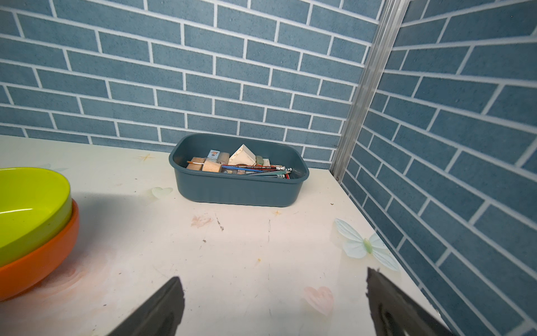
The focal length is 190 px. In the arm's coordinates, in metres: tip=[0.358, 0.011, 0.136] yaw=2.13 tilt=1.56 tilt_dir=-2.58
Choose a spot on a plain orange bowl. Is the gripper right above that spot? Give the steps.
Plain orange bowl: at (51, 253)
Where the gripper would land: below the picture
Offset right in the picture ≈ -0.189 m
Offset up in the picture ≈ 0.057 m
Picture right, in the arm's axes = (cos(yaw), sin(yaw)) = (cos(2.13), sin(2.13)) = (-0.531, 0.848)
Picture up, in the arm's axes = (-sin(yaw), cos(yaw)) = (-0.848, -0.531)
Move = offset right × picture right + offset up × picture up = -0.189 × (-0.531, 0.848) + 0.057 × (-0.848, -0.531) = (0.052, -0.191) m
New position = tip + move = (0.358, 0.011) + (0.052, -0.191) = (0.410, -0.180) m
Distance to move = √(0.052² + (-0.191)²) = 0.198 m
Lined up (within 0.02 m)? 0.198 ≥ 0.02, so no
